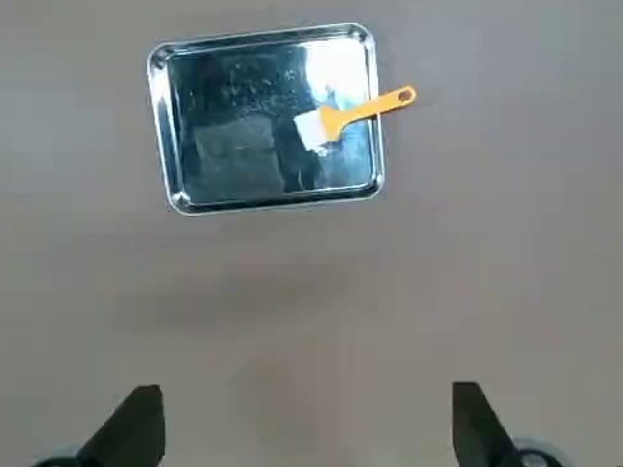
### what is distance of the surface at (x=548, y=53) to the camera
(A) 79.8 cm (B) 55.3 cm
B

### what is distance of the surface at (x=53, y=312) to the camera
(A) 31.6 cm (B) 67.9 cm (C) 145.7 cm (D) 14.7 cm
B

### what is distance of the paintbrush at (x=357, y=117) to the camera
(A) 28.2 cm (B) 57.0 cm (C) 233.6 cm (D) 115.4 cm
B

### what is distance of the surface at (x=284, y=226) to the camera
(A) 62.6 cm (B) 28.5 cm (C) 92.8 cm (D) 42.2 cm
A

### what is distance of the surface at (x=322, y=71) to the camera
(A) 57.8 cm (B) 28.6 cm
A

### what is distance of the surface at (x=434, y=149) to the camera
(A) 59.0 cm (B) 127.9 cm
A

